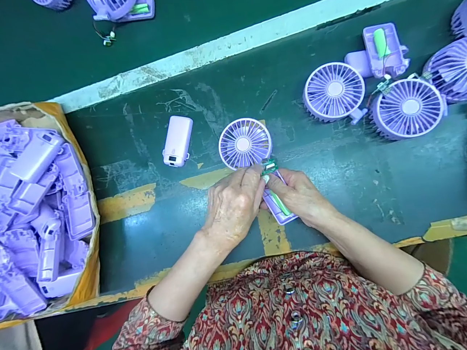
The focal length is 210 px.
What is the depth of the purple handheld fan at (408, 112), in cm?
32.8
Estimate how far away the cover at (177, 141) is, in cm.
40.0
